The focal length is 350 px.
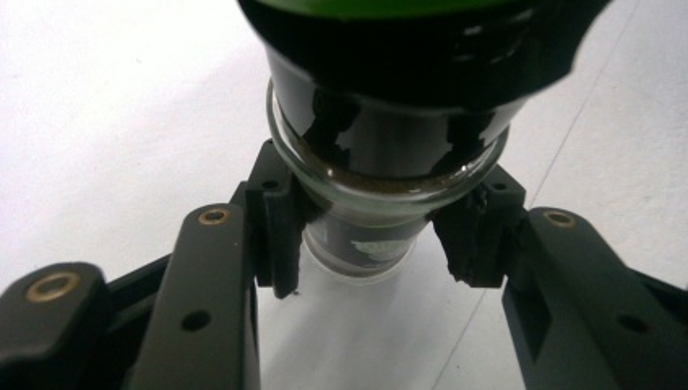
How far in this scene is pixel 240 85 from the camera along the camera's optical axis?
0.566ft

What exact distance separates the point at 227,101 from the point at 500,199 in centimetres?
14.1

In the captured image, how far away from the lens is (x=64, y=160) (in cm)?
15.1

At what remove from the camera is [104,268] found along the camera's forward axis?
0.443 ft

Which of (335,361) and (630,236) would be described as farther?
(630,236)

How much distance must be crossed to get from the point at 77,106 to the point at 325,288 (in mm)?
142

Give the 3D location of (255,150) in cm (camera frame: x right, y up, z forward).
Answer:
(-4.0, 2.0, 15.9)

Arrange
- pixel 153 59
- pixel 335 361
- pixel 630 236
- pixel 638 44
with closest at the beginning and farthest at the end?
pixel 335 361, pixel 630 236, pixel 153 59, pixel 638 44

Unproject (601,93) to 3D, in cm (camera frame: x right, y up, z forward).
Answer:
(13.7, 5.4, 18.6)

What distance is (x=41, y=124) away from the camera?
0.157m

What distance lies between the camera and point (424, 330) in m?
0.133

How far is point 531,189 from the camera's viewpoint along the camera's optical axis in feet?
0.524

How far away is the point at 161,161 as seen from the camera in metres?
0.154

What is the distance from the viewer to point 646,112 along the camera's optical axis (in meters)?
0.183

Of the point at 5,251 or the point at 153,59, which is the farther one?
the point at 153,59

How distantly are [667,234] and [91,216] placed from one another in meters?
0.247

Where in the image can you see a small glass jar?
(382, 163)
